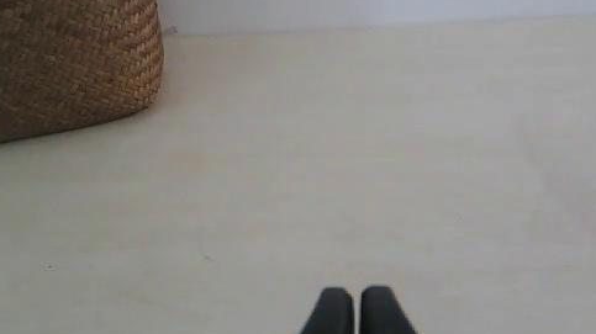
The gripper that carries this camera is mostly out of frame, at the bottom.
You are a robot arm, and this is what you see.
> Looking at this frame, how far are the fingertips from the basket at (67, 41)?
16.7 in.
